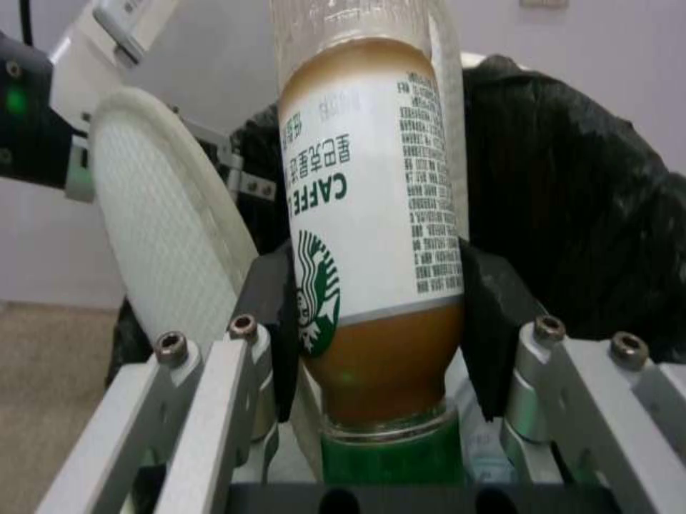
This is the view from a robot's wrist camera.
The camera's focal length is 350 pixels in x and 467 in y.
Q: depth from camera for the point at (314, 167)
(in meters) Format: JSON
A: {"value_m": 0.100}
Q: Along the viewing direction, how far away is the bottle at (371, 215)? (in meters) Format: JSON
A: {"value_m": 0.095}
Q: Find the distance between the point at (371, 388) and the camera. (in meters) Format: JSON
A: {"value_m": 0.094}
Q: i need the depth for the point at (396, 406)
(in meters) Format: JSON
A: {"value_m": 0.095}
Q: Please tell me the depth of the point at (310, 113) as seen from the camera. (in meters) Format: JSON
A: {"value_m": 0.101}
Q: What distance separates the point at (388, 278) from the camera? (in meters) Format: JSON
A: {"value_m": 0.093}
